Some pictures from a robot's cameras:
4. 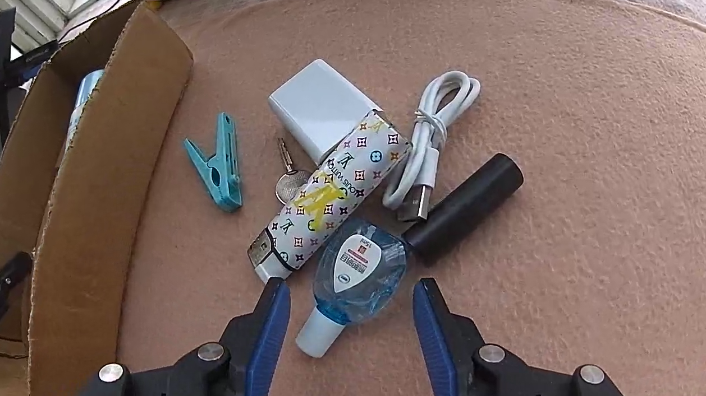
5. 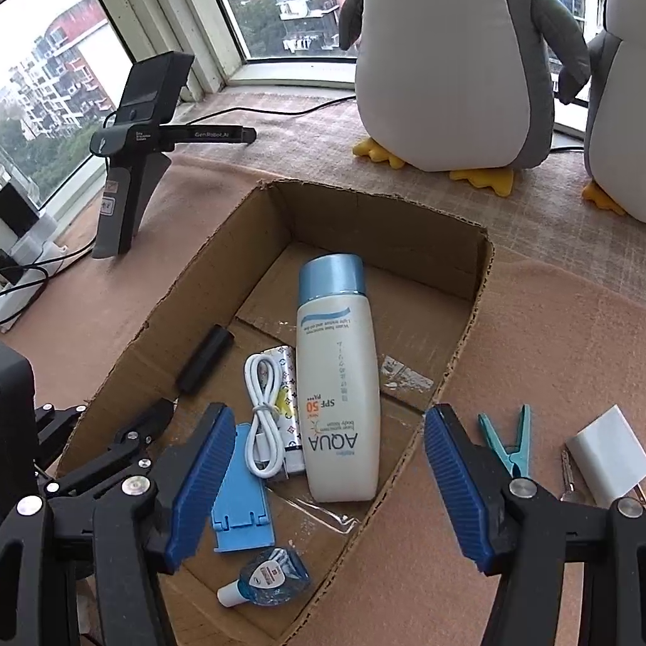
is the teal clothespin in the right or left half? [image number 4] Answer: left
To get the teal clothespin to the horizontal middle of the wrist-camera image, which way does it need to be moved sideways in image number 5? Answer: left
